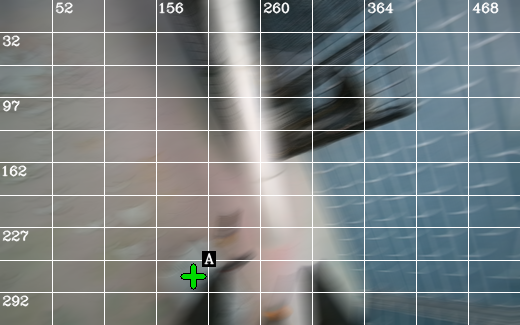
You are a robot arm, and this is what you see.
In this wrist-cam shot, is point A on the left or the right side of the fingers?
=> left
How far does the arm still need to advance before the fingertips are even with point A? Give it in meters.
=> 0.077
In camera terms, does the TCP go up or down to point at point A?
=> down
